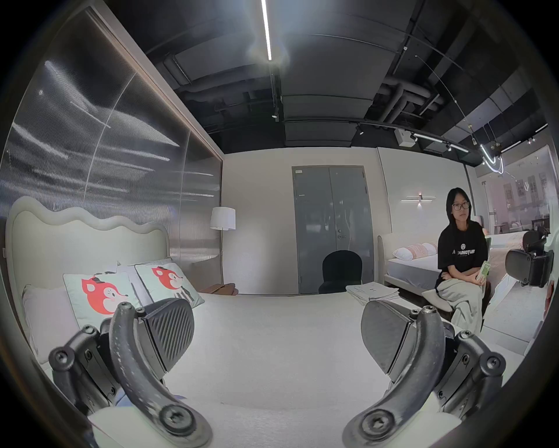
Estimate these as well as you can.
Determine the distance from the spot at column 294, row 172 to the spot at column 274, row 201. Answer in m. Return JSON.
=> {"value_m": 0.70}
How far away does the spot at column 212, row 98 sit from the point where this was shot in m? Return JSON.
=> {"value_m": 2.35}
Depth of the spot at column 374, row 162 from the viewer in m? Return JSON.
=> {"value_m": 2.98}
